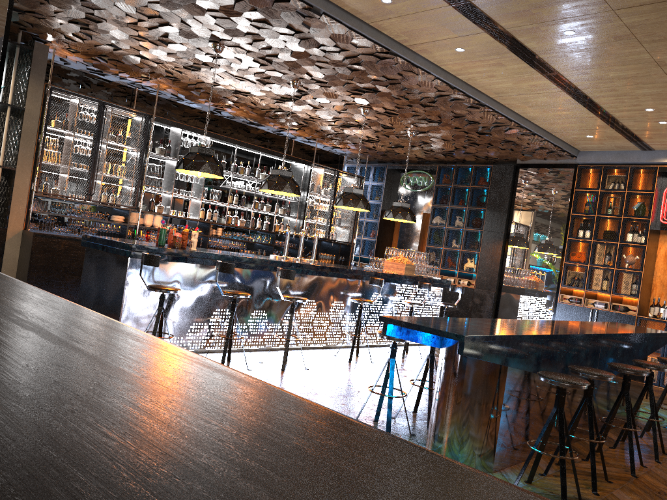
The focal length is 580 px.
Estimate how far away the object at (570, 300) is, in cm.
1012.8
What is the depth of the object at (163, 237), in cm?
634.2
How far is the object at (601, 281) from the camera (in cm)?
995.8
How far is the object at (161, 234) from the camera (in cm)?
648.1
